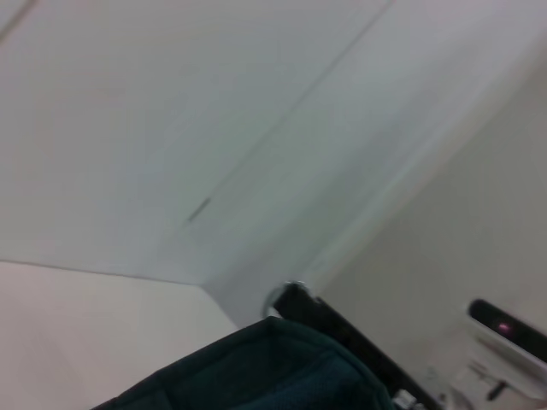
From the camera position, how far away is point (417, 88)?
931 millimetres

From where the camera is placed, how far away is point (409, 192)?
1524 millimetres

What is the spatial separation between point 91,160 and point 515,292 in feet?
4.56

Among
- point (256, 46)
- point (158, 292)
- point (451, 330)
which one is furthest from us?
point (451, 330)

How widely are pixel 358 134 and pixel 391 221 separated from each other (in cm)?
75.6

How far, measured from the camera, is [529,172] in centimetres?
153.8

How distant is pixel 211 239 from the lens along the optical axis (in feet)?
2.56

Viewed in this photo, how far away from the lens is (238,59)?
51.7 centimetres

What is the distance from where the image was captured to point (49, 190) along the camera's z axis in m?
0.46

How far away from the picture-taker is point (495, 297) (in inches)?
60.07

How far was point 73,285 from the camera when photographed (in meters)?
0.56

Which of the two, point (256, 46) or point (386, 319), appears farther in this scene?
point (386, 319)

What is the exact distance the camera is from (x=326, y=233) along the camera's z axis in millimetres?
1193

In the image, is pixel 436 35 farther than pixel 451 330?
No

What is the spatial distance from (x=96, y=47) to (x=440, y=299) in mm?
1384

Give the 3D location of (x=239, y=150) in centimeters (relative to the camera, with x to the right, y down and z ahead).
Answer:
(-3.5, -7.0, 64.6)

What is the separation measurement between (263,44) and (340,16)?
4.62 inches

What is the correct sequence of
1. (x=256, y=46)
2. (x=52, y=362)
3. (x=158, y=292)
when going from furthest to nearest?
(x=158, y=292) → (x=256, y=46) → (x=52, y=362)

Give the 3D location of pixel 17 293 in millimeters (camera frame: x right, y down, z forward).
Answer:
(-224, 77, 471)

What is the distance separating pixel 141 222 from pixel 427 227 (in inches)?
45.35

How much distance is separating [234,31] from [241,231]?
0.41m

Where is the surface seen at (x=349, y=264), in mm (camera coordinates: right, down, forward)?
(249, 176, 1604)

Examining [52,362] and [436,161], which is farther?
[436,161]
